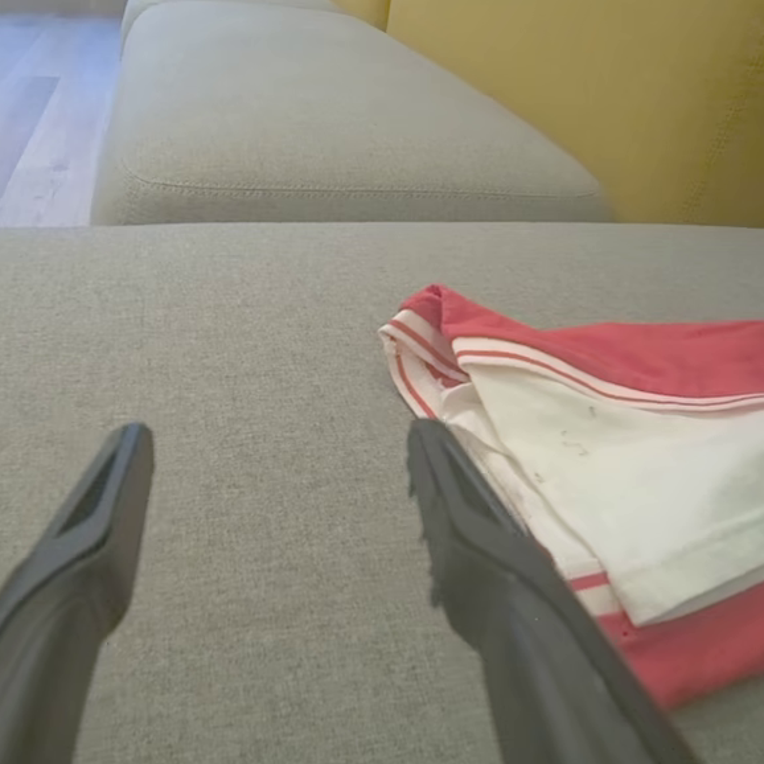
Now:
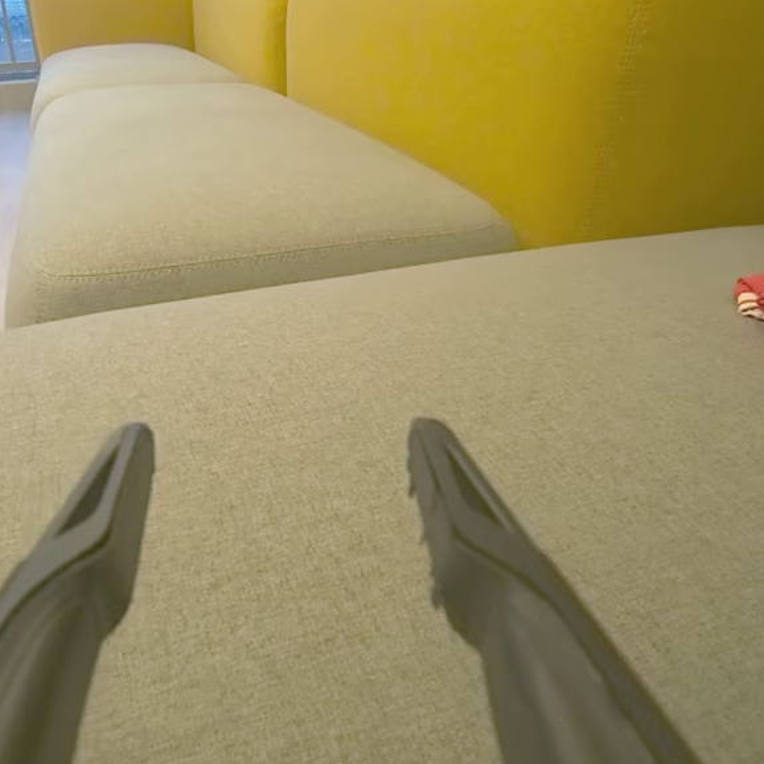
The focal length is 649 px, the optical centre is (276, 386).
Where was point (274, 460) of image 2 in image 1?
[372, 383]
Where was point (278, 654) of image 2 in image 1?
[371, 556]
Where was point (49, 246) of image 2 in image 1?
[145, 152]
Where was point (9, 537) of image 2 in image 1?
[121, 413]
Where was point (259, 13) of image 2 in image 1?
out of view
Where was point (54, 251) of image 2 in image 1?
[149, 158]
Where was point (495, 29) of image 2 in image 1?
out of view
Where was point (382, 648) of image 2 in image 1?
hidden
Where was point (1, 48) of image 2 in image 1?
out of view
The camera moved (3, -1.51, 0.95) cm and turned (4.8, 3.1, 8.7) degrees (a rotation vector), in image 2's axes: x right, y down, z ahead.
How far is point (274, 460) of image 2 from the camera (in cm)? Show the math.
Match in image 1: (372, 383)
Lens distortion: small
With the camera's turn undone = (372, 383) rotated by (-4.8, -3.1, -8.7) degrees = (339, 425)
Shift in x = 339 - 274 = 65 px
Pixels from centre = 339 - 276 = 63 px
Depth = (focal length * move right - pixels from centre * move ahead) / shift = (649 * 3 - 63 * 0.95) / 65 = (1947 - 59.85) / 65 = 1887.15 / 65 = 29.0 cm
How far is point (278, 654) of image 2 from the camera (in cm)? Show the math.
Match in image 1: (371, 556)
Lens distortion: small
With the camera's turn undone = (371, 556) rotated by (-4.8, -3.1, -8.7) degrees = (367, 600)
Shift in x = 367 - 278 = 89 px
Pixels from centre = 367 - 276 = 91 px
Depth = (focal length * move right - pixels from centre * move ahead) / shift = (649 * 3 - 91 * 0.95) / 89 = (1947 - 86.45) / 89 = 1860.55 / 89 = 20.9 cm
